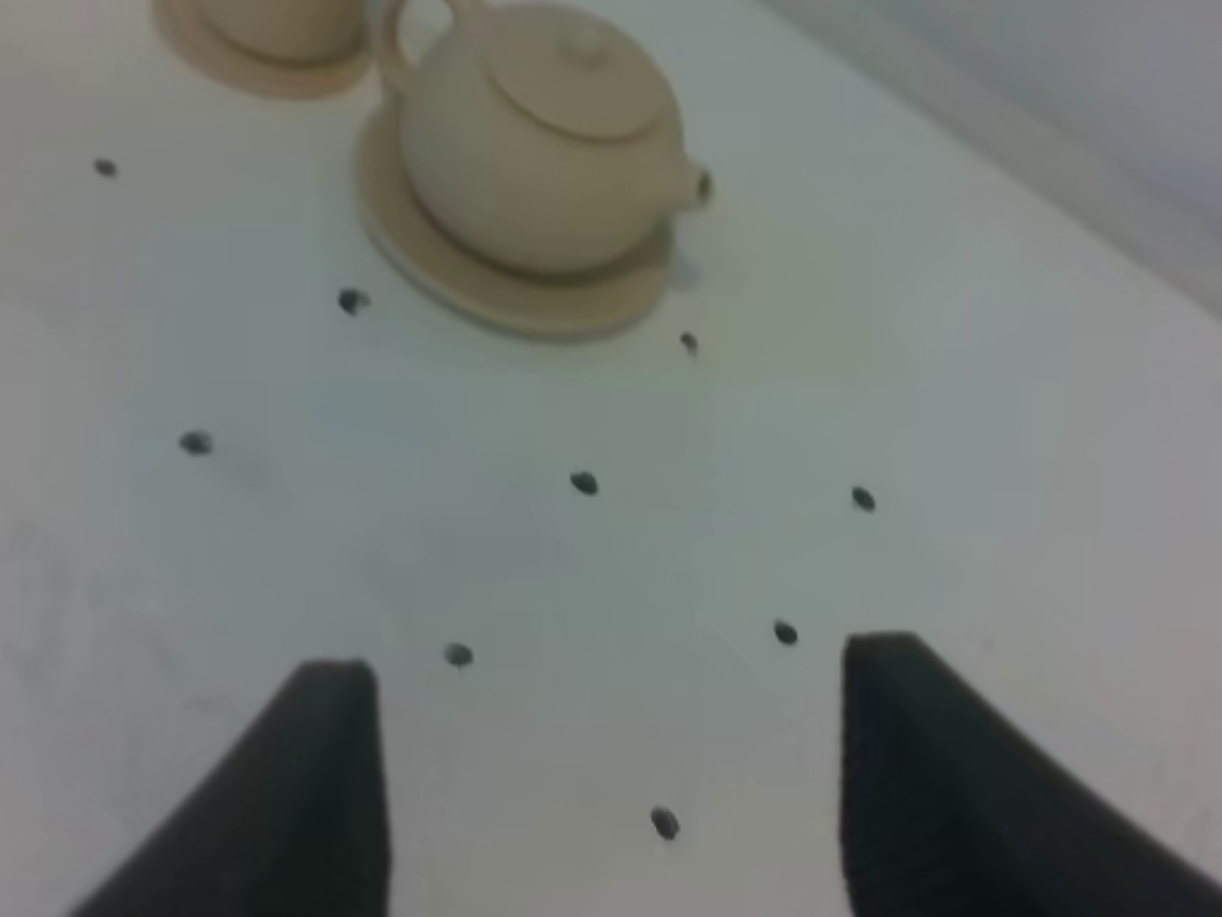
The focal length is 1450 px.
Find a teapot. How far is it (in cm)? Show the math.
Location: (542, 122)
Opposite edges: (404, 162), (647, 55)
Apparent span = √((647 − 404)² + (162 − 55)²) = 266 px
Real span ≈ 7.9 cm
Distance = focal length × real span ÷ apparent span = 1450 × 7.9 ÷ 266 = 43.1 cm
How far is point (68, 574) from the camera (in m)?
0.346
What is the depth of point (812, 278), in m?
0.506
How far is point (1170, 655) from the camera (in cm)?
45.3
